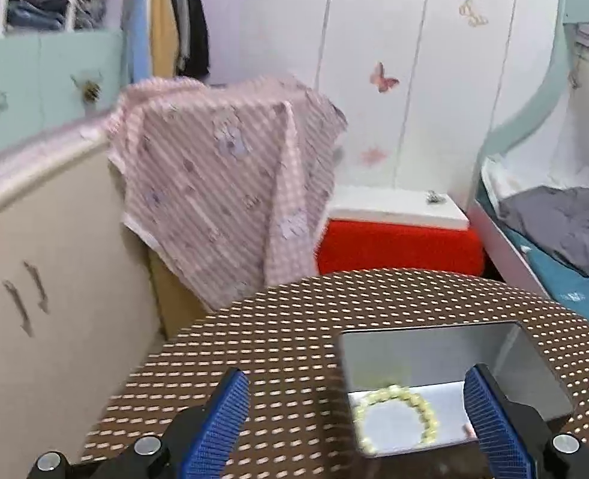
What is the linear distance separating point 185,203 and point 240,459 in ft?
2.712

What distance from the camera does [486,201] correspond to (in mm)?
1441

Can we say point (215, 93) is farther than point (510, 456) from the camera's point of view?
Yes

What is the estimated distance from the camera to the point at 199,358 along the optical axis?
11.57 inches

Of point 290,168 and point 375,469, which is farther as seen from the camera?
point 290,168

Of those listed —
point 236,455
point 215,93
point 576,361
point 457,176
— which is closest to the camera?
point 236,455

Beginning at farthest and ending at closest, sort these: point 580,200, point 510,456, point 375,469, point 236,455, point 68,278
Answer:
point 580,200 > point 68,278 > point 236,455 > point 375,469 > point 510,456

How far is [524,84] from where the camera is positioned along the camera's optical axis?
132.4 cm

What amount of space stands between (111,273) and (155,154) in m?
0.325

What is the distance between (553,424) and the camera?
15.7 cm

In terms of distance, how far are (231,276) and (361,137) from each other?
0.890 m

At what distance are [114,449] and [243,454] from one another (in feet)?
0.309

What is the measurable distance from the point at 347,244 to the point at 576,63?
1.377 metres

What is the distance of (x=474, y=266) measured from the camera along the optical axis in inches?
54.31

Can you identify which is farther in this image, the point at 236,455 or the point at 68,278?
the point at 68,278

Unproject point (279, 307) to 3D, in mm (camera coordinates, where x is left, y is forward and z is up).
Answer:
(15, 357, -65)

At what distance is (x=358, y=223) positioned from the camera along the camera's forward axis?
1367 mm

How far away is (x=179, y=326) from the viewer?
1.203m

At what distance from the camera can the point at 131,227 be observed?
94.3 centimetres

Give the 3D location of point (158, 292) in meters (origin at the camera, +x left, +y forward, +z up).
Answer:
(0.446, 1.142, -0.158)

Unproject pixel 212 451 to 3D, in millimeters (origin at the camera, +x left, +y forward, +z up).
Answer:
(23, 83, -53)

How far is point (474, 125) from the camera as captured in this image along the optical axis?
145.2 cm

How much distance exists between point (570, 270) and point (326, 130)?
37.91 inches
